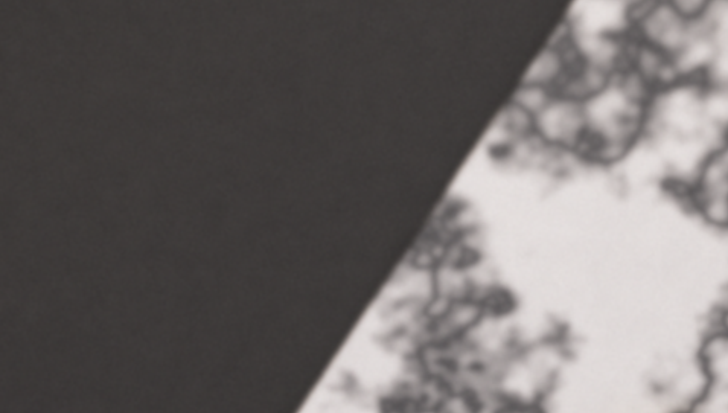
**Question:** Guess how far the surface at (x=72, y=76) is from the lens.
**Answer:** ~9.2 centimeters

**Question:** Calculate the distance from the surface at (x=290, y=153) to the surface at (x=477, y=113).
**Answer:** ~2.1 centimeters

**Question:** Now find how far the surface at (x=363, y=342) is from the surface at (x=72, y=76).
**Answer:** ~4.5 centimeters

